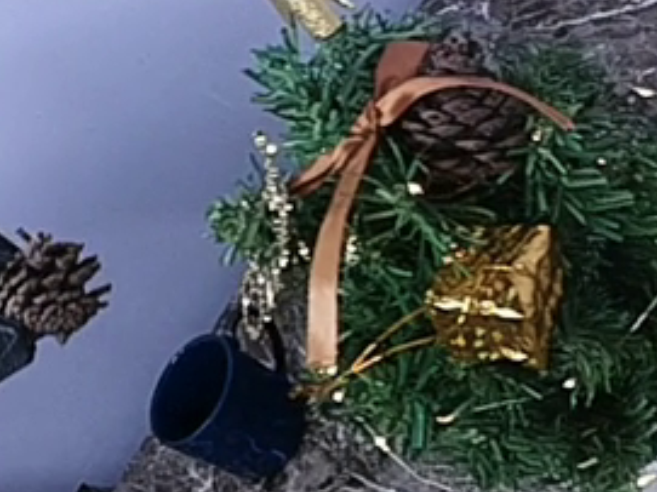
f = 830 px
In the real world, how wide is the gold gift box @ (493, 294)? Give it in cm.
Roughly 4.0 centimeters.

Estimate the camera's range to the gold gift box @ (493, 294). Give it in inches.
I'd estimate 8.9 inches.

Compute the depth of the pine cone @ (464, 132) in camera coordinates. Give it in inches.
It's about 9.2 inches away.

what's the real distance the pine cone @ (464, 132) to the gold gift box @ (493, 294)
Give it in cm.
Around 4.8 centimeters, point to point.

